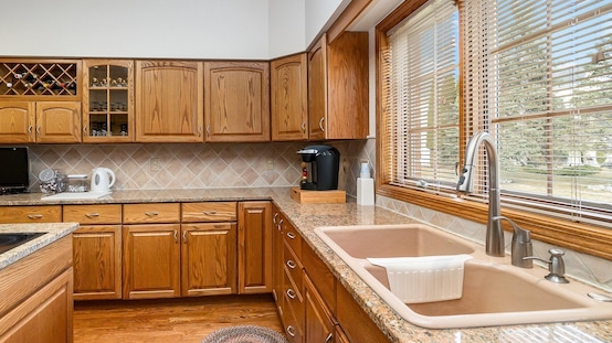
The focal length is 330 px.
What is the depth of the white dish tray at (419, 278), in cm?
106.8
